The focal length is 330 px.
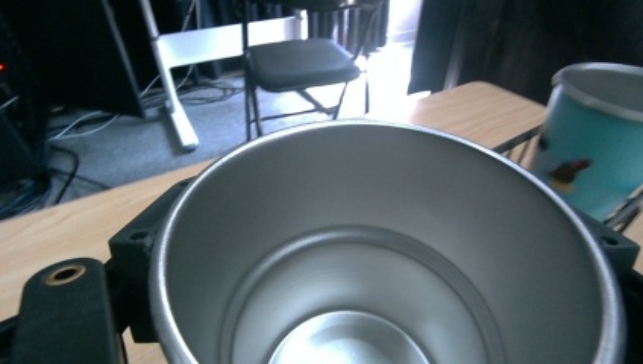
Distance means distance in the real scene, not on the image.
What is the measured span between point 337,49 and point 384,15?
4.376ft

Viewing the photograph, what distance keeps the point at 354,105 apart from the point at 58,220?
5.064 feet

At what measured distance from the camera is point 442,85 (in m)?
1.486

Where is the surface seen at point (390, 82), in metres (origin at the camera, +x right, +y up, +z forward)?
(0.433, 0.607, 2.013)

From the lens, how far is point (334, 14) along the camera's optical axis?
2.083m

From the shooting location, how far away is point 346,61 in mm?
1117

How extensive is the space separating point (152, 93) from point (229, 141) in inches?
23.62

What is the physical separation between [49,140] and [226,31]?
0.976 metres

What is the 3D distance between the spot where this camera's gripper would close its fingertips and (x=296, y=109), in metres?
1.658

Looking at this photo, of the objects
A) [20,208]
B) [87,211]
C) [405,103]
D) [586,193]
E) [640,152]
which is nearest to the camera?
[640,152]

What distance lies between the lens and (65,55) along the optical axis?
53.90 inches

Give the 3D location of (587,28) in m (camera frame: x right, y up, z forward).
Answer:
(0.911, 0.523, 1.110)

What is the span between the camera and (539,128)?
0.282 meters

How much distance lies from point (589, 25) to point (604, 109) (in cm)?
126.9

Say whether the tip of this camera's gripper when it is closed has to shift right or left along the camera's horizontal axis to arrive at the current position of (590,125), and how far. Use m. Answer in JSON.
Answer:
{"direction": "right", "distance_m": 0.157}

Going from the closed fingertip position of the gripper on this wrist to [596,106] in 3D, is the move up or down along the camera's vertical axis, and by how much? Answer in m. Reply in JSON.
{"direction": "up", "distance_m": 0.051}

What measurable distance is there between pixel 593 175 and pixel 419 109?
324 millimetres

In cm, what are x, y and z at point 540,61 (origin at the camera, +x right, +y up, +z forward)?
(86.7, 47.2, 127.9)

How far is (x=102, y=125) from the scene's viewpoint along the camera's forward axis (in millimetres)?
1628

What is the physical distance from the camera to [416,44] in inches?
55.99

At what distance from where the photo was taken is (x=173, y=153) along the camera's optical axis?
1.445m

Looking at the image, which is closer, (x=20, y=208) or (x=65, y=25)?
(x=20, y=208)

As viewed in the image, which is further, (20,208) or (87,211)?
(20,208)

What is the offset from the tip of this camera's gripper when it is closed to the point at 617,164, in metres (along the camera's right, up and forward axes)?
(0.177, 0.017, 0.093)

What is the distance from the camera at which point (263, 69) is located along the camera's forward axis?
106.1 centimetres

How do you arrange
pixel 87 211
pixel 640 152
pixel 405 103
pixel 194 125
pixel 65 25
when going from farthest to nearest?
pixel 194 125 → pixel 65 25 → pixel 405 103 → pixel 87 211 → pixel 640 152
